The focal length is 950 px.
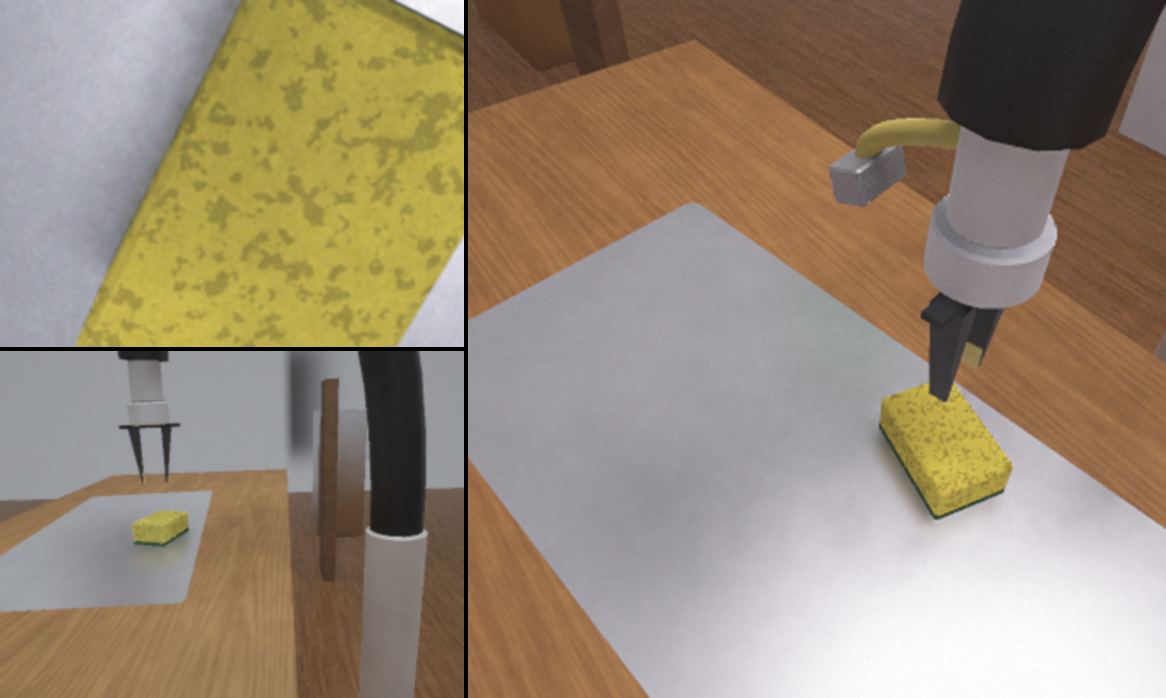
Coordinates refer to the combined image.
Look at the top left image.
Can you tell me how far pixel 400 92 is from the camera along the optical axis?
0.180 m

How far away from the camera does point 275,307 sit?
198mm

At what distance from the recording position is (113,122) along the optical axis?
0.226 m

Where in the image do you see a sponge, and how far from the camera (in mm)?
(306, 203), 190 mm

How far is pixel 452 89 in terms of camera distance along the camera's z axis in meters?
0.179
